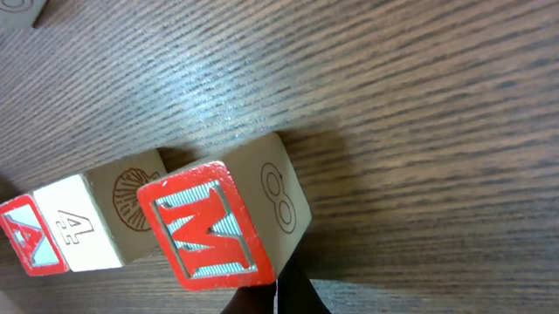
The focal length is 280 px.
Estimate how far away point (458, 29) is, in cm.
6.2
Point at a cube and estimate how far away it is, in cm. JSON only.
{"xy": [225, 208], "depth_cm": 6.2}
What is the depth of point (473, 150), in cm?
6.7
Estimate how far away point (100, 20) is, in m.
0.098
